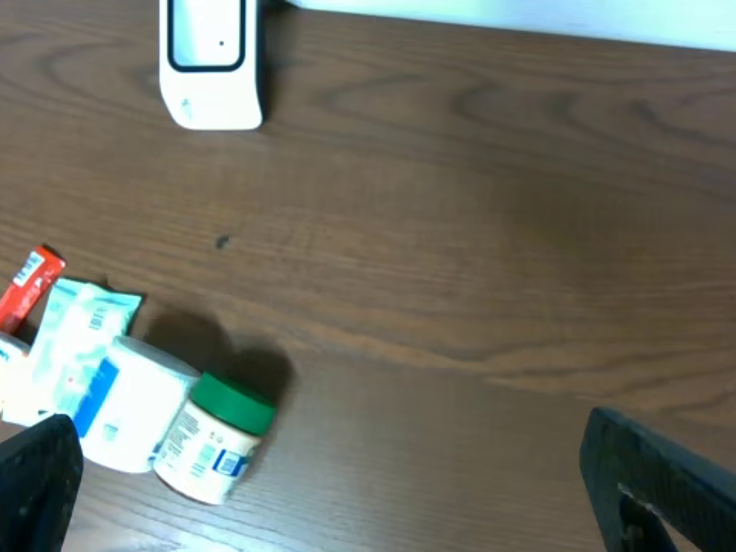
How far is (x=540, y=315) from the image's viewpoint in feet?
1.47

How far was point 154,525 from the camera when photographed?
0.40m

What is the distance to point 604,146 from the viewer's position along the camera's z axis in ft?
1.59

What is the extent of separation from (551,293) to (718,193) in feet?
0.59

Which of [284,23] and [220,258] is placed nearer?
[220,258]

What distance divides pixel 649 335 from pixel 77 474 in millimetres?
461

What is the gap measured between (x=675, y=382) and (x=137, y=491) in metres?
0.46

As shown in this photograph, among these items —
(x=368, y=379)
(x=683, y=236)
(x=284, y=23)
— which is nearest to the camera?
(x=368, y=379)

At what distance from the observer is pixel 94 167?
0.48 meters

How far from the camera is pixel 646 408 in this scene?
0.43 metres

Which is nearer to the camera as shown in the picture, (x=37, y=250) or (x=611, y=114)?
(x=37, y=250)

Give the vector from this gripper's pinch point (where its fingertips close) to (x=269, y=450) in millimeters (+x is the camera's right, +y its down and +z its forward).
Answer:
(-76, 114, 324)

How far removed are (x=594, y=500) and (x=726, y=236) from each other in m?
0.46

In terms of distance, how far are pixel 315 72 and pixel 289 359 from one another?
291mm

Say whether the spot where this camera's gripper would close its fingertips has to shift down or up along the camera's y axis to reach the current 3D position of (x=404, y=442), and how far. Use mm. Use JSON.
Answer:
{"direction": "down", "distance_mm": 105}

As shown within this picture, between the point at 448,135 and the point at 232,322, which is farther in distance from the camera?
the point at 448,135

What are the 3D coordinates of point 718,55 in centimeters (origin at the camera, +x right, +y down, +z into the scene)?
(33.5, -21.2, 50.7)

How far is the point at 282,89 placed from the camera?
500mm

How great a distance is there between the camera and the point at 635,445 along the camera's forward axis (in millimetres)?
88

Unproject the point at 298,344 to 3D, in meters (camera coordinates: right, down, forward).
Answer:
(-0.063, 0.061, 0.440)

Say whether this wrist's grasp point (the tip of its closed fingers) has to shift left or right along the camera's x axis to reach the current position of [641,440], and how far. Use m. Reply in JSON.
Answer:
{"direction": "right", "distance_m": 0.054}

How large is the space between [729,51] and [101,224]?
2.067ft

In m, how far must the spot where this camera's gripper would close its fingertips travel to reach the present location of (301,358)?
0.35

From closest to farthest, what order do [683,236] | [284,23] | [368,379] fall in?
[368,379] < [683,236] < [284,23]

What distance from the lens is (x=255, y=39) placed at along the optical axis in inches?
17.02

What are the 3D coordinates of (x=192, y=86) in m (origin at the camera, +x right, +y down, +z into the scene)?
(-0.159, -0.172, 0.436)

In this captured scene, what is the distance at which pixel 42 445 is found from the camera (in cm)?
7.5
